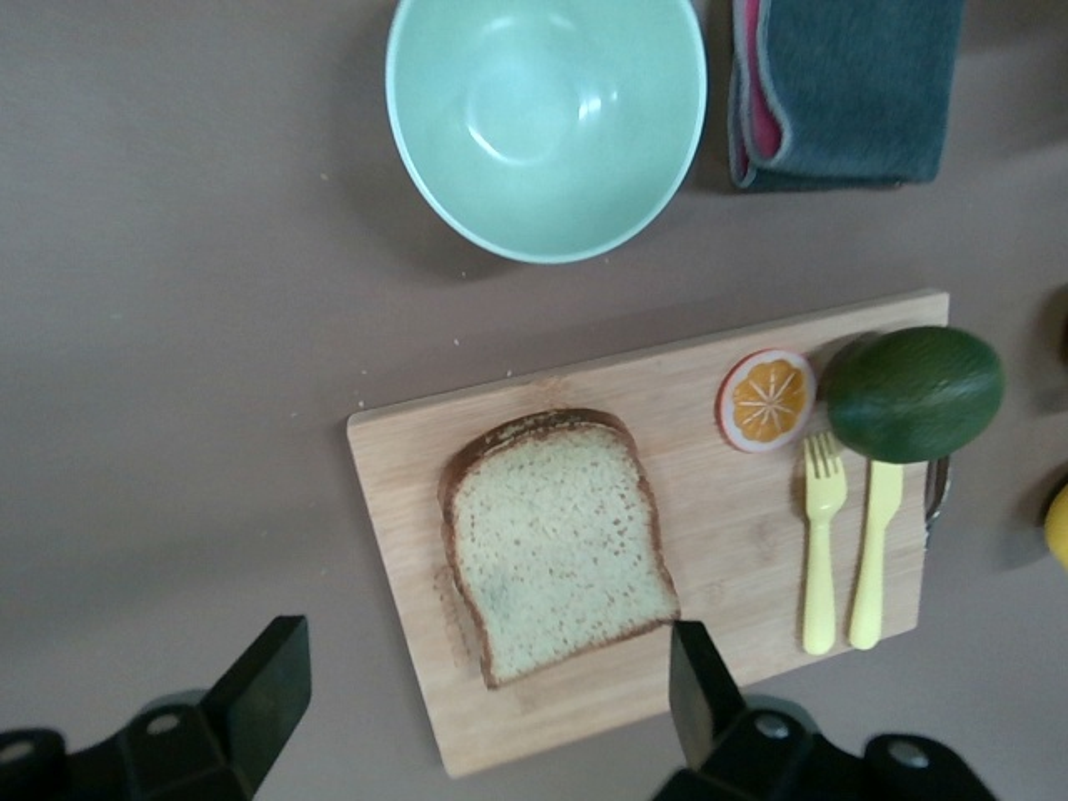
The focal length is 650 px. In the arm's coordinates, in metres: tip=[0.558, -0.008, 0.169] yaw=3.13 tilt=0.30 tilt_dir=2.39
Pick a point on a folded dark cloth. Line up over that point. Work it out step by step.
Folded dark cloth: at (843, 85)
Where the gripper would land: (437, 426)
Error right in the image ≈ 0.191 m
Error up in the image ≈ 0.154 m
Image right, in the arm's axes = (cos(yaw), sin(yaw)) = (cos(3.13), sin(3.13)) = (-1.000, 0.012)
Image up, in the arm's axes = (-sin(yaw), cos(yaw)) = (-0.012, -1.000)
Move = error right × image right + error up × image up = 0.191 × (-1.000, 0.012) + 0.154 × (-0.012, -1.000) = (-0.193, -0.152) m
New position = tip + move = (0.558, -0.008) + (-0.193, -0.152) = (0.365, -0.160) m
Distance to move = √((-0.193)² + (-0.152)²) = 0.246 m
Already lined up (within 0.02 m)? 0.246 ≥ 0.02, so no
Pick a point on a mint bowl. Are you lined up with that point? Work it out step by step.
Mint bowl: at (548, 115)
Where the gripper would land: (437, 426)
Error right in the image ≈ 0.054 m
Error up in the image ≈ 0.140 m
Image right, in the arm's axes = (cos(yaw), sin(yaw)) = (cos(3.13), sin(3.13)) = (-1.000, 0.012)
Image up, in the arm's axes = (-sin(yaw), cos(yaw)) = (-0.012, -1.000)
Move = error right × image right + error up × image up = 0.054 × (-1.000, 0.012) + 0.140 × (-0.012, -1.000) = (-0.056, -0.139) m
New position = tip + move = (0.558, -0.008) + (-0.056, -0.139) = (0.502, -0.147) m
Distance to move = √((-0.056)² + (-0.139)²) = 0.150 m
Lined up (within 0.02 m)? 0.150 ≥ 0.02, so no
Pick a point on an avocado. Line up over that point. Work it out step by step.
Avocado: at (916, 391)
Where the gripper would land: (437, 426)
Error right in the image ≈ 0.219 m
Error up in the image ≈ 0.019 m
Image right, in the arm's axes = (cos(yaw), sin(yaw)) = (cos(3.13), sin(3.13)) = (-1.000, 0.012)
Image up, in the arm's axes = (-sin(yaw), cos(yaw)) = (-0.012, -1.000)
Move = error right × image right + error up × image up = 0.219 × (-1.000, 0.012) + 0.019 × (-0.012, -1.000) = (-0.219, -0.016) m
New position = tip + move = (0.558, -0.008) + (-0.219, -0.016) = (0.339, -0.024) m
Distance to move = √((-0.219)² + (-0.016)²) = 0.220 m
Already lined up (within 0.02 m)? 0.220 ≥ 0.02, so no
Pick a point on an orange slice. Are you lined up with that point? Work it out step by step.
Orange slice: at (766, 403)
Where the gripper would land: (437, 426)
Error right in the image ≈ 0.173 m
Error up in the image ≈ 0.000 m
Image right, in the arm's axes = (cos(yaw), sin(yaw)) = (cos(3.13), sin(3.13)) = (-1.000, 0.012)
Image up, in the arm's axes = (-sin(yaw), cos(yaw)) = (-0.012, -1.000)
Move = error right × image right + error up × image up = 0.173 × (-1.000, 0.012) + 0.000 × (-0.012, -1.000) = (-0.173, 0.002) m
New position = tip + move = (0.558, -0.008) + (-0.173, 0.002) = (0.385, -0.006) m
Distance to move = √((-0.173)² + 0.002²) = 0.173 m
Lined up (within 0.02 m)? 0.173 ≥ 0.02, so no
